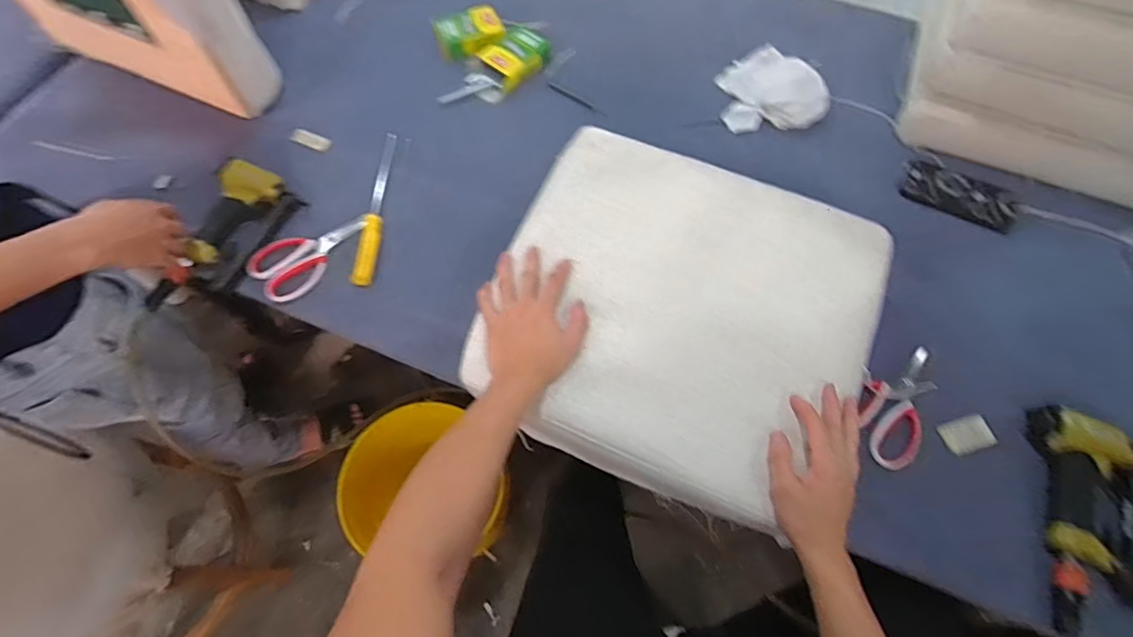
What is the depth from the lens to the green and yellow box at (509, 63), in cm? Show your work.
Edges: (494, 72), (542, 35)
True size parallel to the image plane ≈ 11.0 cm
Size in pixels = √((542 - 494)² + (72 - 35)²) = 61 px
Focal length ≈ 540 px
Depth = focal length × true size / size in pixels = 540 × 11.0 / 61 = 97.4 cm
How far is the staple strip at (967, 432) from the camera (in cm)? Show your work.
Edges: (944, 443), (989, 427)
True size parallel to the image plane ≈ 6.2 cm
Size in pixels = √((989 - 944)² + (443 - 427)²) = 48 px
Depth = focal length × true size / size in pixels = 540 × 6.2 / 48 = 69.8 cm
